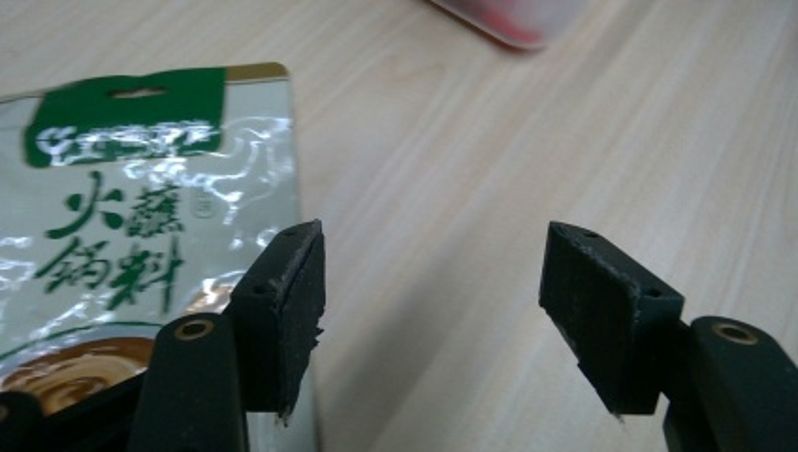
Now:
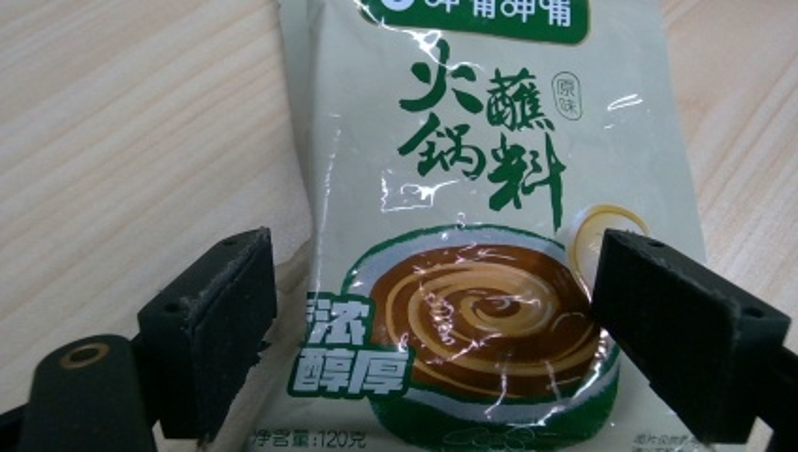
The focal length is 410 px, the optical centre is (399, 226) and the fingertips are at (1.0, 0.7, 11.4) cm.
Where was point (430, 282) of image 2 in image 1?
[34, 383]
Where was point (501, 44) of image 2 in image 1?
[153, 165]
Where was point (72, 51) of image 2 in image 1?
out of view
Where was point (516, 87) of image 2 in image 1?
[159, 199]
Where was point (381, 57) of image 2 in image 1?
[36, 196]
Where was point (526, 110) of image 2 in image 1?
[162, 218]
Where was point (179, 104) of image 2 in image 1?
out of view
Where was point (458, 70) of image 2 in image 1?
[108, 194]
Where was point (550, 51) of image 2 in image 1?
[196, 162]
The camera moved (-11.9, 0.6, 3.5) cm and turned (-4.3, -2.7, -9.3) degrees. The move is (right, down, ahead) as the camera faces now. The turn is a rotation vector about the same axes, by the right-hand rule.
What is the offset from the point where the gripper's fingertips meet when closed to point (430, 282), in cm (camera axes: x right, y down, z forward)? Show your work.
Match in image 1: (34, 383)
Lens distortion: small
With the camera's turn undone = (34, 383) rotated by (4.3, 2.7, 9.3) degrees = (57, 288)
Disparity in x = 57 - 430 = -373 px
Pixels from centre = 57 - 399 = -342 px
Depth = (focal length × move right - pixels from centre × move ahead) / disparity = (410 × (-11.9) - (-342) × 3.5) / (-373) = (-4879 - (-1197)) / (-373) = -3682 / (-373) = 9.9 cm
Right of the camera = (x - centre x) × depth / focal length = (430 - 399) × 9.9 / 410 = 0.7 cm
Down from the camera = (y - centre y) × depth / focal length = (282 - 226) × 9.9 / 410 = 1.4 cm
From the fingertips = (right, down, depth) - fingertips = (0.7, 1.4, 9.9) - (1.0, 0.7, 11.4) = (-0.3, 0.7, -1.5) cm
Between the fingers? yes
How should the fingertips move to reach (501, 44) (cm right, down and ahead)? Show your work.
Match in image 1: (153, 165)
Lens distortion: small
With the camera's turn undone = (153, 165) rotated by (4.3, 2.7, 9.3) degrees = (190, 98)
Disparity in x = 190 - 501 = -311 px
Pixels from centre = 190 - 399 = -209 px
Depth = (focal length × move right - pixels from centre × move ahead) / disparity = (410 × (-11.9) - (-209) × 3.5) / (-311) = (-4879 - (-731.5)) / (-311) = -4147.5 / (-311) = 13.3 cm
Right of the camera = (x - centre x) × depth / focal length = (501 - 399) × 13.3 / 410 = 3.3 cm
Down from the camera = (y - centre y) × depth / focal length = (44 - 226) × 13.3 / 410 = -5.9 cm
From the fingertips = (right, down, depth) - fingertips = (3.3, -5.9, 13.3) - (1.0, 0.7, 11.4) = (2.3, -6.6, 1.9) cm
Between the fingers? no
